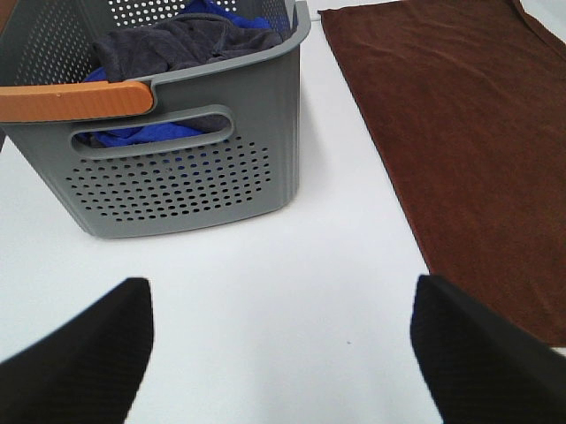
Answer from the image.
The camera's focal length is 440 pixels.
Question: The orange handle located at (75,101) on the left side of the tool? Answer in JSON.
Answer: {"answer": true}

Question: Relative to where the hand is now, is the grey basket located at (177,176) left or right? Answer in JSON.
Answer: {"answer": "left"}

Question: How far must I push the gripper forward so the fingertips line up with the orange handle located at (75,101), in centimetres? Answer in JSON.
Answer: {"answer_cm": 19.5}

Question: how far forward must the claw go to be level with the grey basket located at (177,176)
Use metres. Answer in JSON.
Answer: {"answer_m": 0.254}

